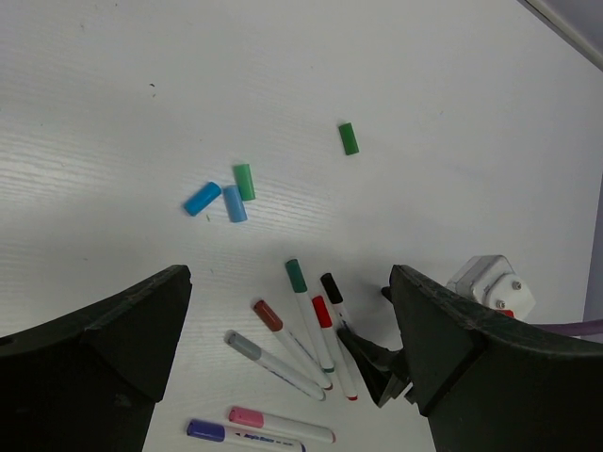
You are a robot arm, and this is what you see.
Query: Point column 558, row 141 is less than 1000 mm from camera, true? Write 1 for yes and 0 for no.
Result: 1
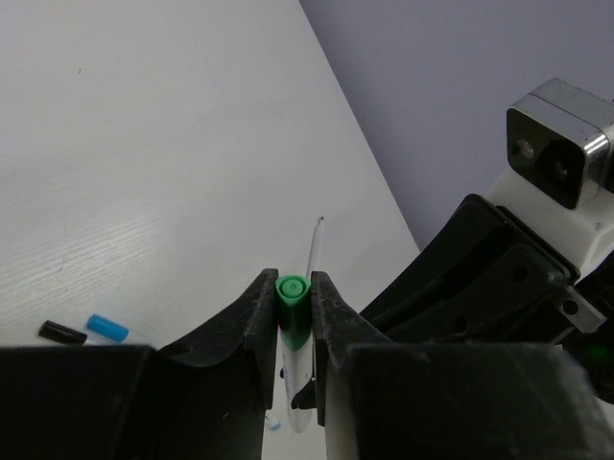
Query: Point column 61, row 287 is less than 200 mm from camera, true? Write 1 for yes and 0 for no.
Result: 0
